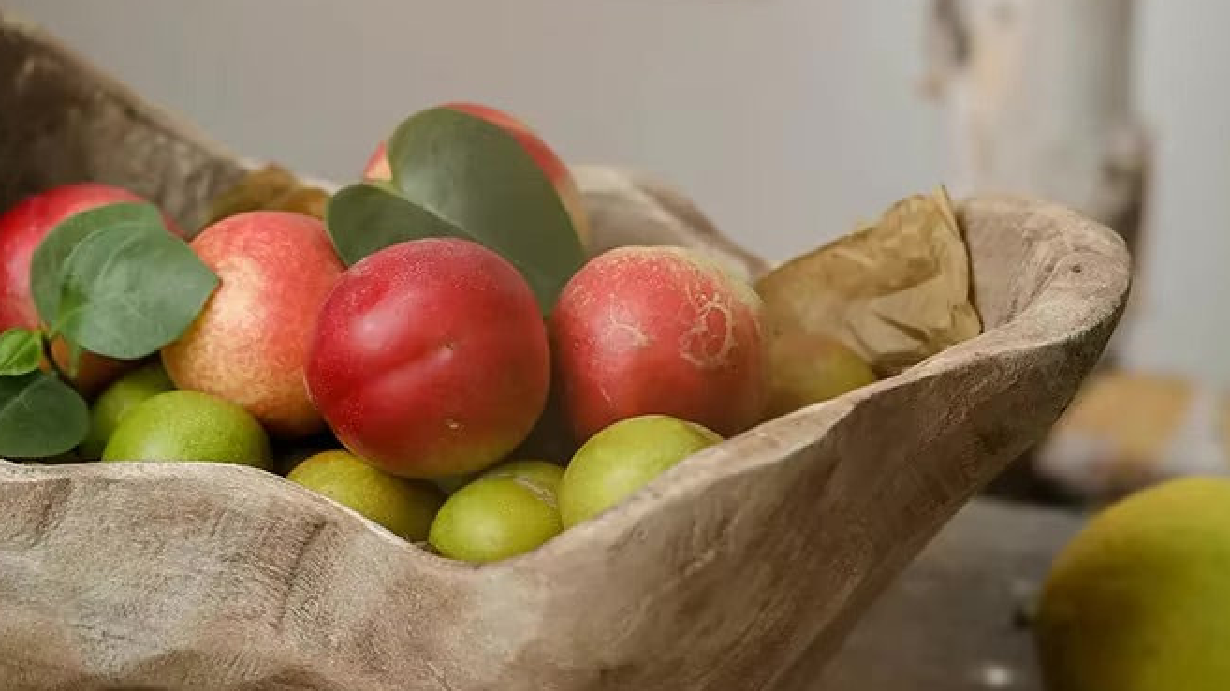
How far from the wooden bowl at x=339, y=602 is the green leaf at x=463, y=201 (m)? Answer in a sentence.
The vector from the green leaf at x=463, y=201 to the wooden bowl at x=339, y=602 has a length of 0.147 m.

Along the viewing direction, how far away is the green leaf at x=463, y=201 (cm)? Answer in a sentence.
From the lens, the green leaf at x=463, y=201 is about 81.2 cm away.

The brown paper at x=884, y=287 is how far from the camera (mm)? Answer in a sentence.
The brown paper at x=884, y=287 is at a depth of 819 mm.

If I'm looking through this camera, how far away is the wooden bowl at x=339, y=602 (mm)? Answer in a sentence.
Measured from the camera, the wooden bowl at x=339, y=602 is 707 mm away.

